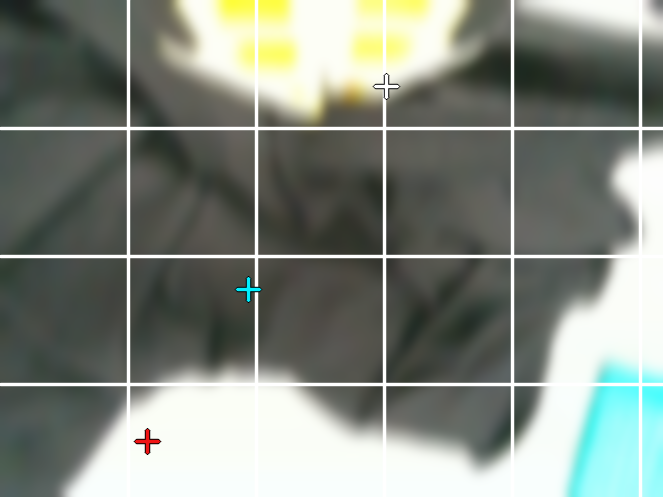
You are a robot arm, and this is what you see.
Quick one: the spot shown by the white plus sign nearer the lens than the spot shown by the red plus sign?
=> Yes.
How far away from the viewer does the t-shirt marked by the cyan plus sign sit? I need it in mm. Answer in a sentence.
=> Along the camera's viewing axis, the t-shirt marked by the cyan plus sign is 254mm out.
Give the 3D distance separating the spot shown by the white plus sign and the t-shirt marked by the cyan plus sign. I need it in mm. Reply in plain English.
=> Straight-line distance, the spot shown by the white plus sign to the t-shirt marked by the cyan plus sign: 197mm.
